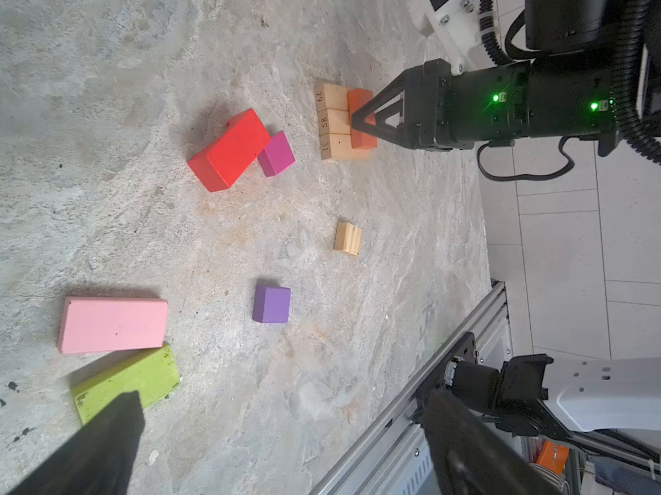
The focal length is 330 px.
Q: Starting your eye at the tan block at pixel (331, 117) in the image and moving it to the pink rectangle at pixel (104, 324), does your gaze move left or right?
A: Left.
Q: The pink rectangle would end up on which side, right or left, if the picture were turned through 360°?
A: Left.
Q: Looking at a see-through print of this image from behind, is the tan block at pixel (331, 117) to the left or right of the lime green block at pixel (147, 373)?
A: Left.
Q: Sideways bump of the lime green block at pixel (147, 373) with the gripper: leading edge is left or right, camera view?
A: Left.
